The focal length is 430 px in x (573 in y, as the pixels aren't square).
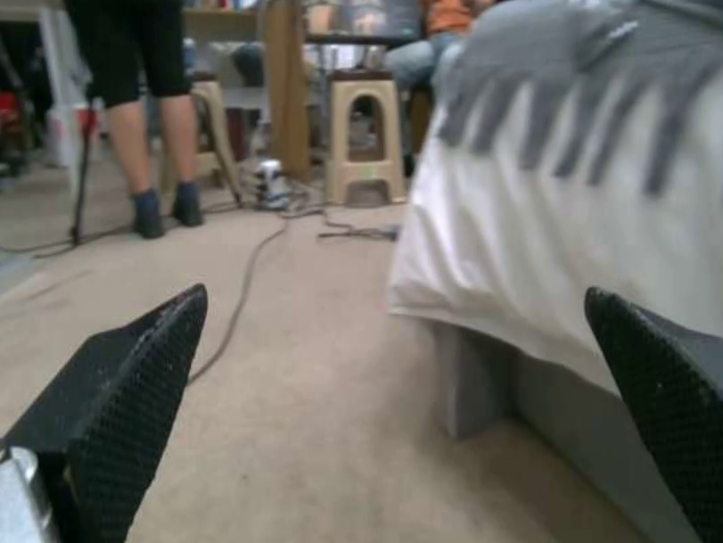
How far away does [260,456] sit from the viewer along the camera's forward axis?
709 millimetres

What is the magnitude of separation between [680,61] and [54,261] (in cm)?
164.3

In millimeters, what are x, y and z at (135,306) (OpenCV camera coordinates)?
(-605, 70, 1166)

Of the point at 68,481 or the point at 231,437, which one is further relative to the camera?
the point at 231,437

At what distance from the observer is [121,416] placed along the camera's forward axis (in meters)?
0.083

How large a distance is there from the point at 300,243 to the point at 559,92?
120.0cm

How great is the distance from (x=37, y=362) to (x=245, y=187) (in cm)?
110.7

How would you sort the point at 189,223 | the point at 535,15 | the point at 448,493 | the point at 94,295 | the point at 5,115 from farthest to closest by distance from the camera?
1. the point at 5,115
2. the point at 189,223
3. the point at 94,295
4. the point at 448,493
5. the point at 535,15

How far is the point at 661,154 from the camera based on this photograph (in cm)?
33.8

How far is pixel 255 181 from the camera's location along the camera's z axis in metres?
1.920

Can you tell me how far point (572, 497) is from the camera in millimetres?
649

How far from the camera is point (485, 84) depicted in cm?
50.7

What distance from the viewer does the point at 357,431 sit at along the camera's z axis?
75.8 cm

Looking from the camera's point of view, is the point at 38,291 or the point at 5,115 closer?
the point at 38,291

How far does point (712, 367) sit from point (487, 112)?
44.6 centimetres

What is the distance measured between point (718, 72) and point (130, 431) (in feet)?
1.285

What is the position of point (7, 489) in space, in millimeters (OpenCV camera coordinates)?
(-52, 24, 63)

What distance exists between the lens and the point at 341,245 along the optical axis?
1.542 meters

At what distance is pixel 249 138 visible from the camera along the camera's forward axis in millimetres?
2747

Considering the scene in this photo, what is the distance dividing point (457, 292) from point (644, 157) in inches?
10.23

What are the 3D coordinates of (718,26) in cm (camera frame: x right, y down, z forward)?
(25.2, -13.0, 31.1)

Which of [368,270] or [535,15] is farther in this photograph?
[368,270]

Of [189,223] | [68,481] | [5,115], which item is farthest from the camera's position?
[5,115]
